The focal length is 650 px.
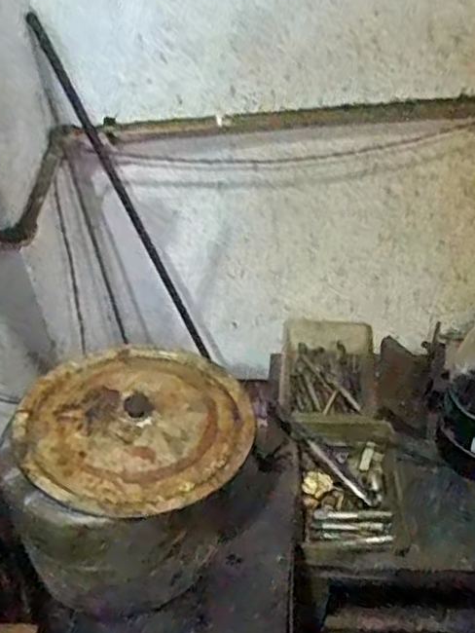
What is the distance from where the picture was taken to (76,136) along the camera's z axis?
1173 mm

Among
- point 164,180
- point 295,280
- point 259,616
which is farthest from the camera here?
point 295,280

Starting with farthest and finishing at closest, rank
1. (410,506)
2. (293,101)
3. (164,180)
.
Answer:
(164,180) → (293,101) → (410,506)

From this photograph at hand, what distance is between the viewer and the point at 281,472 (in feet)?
3.50

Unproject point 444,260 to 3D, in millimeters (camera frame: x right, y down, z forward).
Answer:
(428, -112, 1351)

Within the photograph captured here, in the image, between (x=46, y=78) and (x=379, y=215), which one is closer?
(x=46, y=78)

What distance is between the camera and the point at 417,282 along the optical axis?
4.548 feet

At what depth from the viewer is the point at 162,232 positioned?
133.9 centimetres

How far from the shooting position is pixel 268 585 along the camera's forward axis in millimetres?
753

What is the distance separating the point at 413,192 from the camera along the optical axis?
1.25 metres

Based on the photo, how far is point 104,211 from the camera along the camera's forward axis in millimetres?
1292

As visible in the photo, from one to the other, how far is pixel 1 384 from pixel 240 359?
54.9 centimetres

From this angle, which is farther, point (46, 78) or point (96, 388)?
point (46, 78)

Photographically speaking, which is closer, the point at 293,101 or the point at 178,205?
the point at 293,101

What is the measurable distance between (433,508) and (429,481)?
0.05m

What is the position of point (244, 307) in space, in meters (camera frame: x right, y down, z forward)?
(0.017, -0.017, 1.455)

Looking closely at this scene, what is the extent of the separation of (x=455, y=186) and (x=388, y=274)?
224mm

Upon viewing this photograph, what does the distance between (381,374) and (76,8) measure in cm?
79.7

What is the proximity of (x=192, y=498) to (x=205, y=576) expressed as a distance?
0.551 ft

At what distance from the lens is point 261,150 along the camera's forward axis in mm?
1212

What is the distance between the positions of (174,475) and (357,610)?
73.5cm

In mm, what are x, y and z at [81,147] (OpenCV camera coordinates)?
(-270, -287, 1191)

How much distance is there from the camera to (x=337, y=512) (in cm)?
102.7
